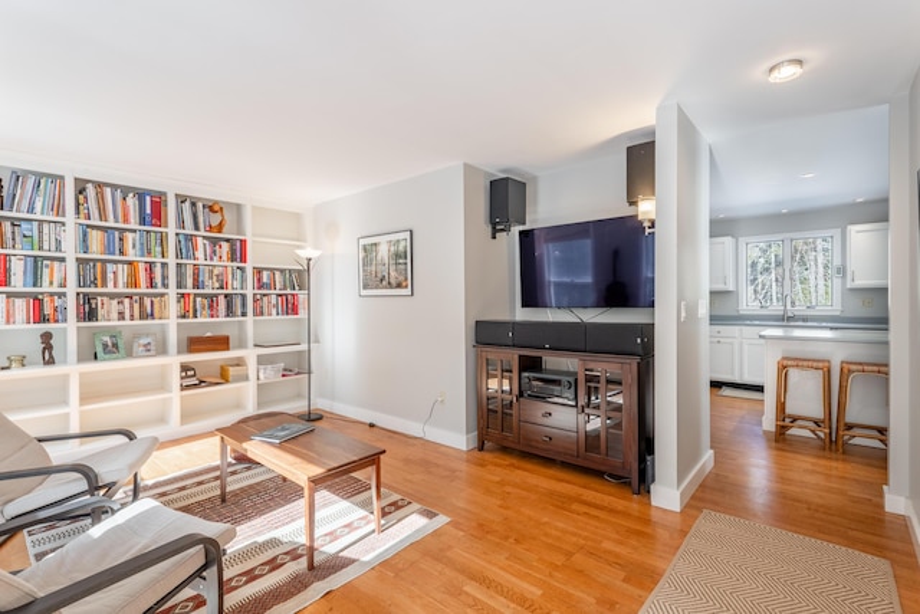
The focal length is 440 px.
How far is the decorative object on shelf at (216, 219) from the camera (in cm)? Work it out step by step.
Edges: (216, 202), (217, 233)
True span ≈ 31.7 cm
Span in the image = √((217 - 216)² + (233 - 202)²) = 31 px
Distance from the camera = focal length × true span / span in the image = 440 × 31.7 / 31 = 449.9 cm
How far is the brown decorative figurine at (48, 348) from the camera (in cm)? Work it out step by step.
Edges: (46, 330), (48, 365)
True span ≈ 28.0 cm
Span in the image = √((48 - 46)² + (365 - 330)²) = 35 px
Distance from the camera = focal length × true span / span in the image = 440 × 28.0 / 35 = 352.0 cm
